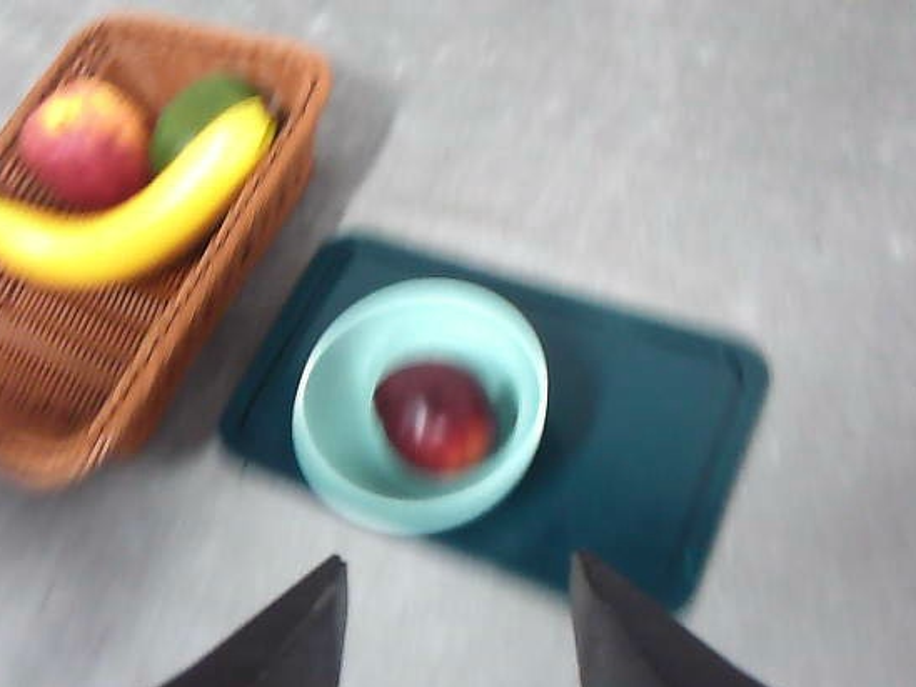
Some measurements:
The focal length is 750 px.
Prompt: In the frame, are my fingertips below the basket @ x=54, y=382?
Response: yes

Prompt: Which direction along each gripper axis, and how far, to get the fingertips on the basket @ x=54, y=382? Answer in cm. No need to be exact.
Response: 24 centimeters left, 8 centimeters down and 32 centimeters forward

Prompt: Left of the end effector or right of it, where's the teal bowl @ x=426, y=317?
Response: left

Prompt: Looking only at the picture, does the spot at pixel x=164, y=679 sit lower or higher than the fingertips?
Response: lower

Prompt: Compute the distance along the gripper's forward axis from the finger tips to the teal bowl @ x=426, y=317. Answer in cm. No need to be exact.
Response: 26 centimeters

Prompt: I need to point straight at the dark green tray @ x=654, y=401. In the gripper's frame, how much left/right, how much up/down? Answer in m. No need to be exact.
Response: 0.10 meters right and 0.07 meters down

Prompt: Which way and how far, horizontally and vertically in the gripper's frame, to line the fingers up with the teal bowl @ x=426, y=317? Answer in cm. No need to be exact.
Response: 2 centimeters left and 3 centimeters down

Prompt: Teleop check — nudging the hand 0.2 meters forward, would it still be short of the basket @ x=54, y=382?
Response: yes

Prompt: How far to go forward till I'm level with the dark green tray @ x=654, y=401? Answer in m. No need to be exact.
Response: 0.26 meters

